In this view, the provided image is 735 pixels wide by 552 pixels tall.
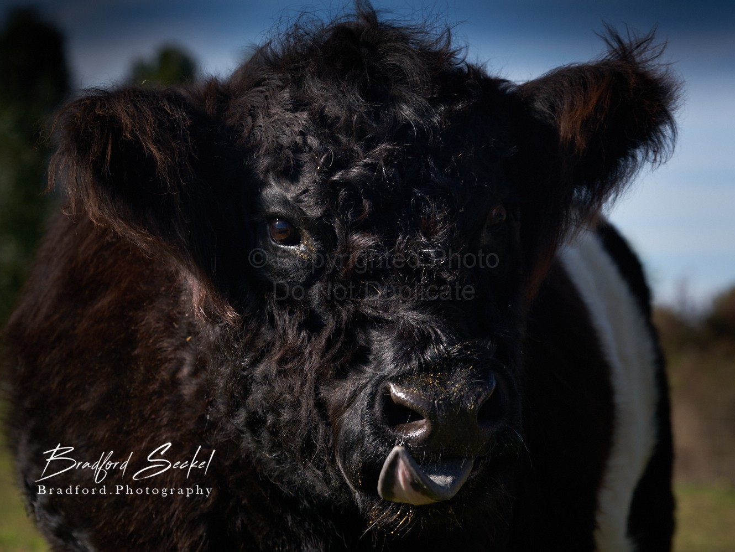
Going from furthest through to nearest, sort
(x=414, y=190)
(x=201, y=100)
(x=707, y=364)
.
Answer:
(x=707, y=364) > (x=201, y=100) > (x=414, y=190)

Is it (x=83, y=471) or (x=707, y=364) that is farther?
(x=707, y=364)

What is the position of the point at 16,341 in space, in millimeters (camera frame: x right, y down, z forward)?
(-1746, 325, 3221)

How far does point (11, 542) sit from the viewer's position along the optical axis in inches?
253

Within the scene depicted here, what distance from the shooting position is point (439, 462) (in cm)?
174

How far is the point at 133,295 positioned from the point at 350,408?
1.30m

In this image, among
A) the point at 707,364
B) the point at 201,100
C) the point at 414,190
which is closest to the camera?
the point at 414,190

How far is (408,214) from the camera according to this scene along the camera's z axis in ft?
6.55

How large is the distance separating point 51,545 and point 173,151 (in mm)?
1888

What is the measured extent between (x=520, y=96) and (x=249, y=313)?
1.37 meters

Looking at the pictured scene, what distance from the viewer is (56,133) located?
2132 millimetres

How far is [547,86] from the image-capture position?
2537mm

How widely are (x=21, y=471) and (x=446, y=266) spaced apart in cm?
232

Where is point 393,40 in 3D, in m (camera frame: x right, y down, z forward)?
(0.10, -0.89, 2.43)

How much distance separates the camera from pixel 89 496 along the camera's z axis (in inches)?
98.6

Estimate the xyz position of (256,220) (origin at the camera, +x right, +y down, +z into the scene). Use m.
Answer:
(-0.38, -0.19, 2.19)

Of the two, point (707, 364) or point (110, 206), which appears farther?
point (707, 364)

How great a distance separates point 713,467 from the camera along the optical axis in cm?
1286

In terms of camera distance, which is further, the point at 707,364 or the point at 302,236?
the point at 707,364

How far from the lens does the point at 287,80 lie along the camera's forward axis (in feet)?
7.70

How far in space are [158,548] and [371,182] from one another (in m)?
1.52

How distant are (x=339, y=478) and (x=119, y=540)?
924 millimetres

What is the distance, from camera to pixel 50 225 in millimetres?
3667
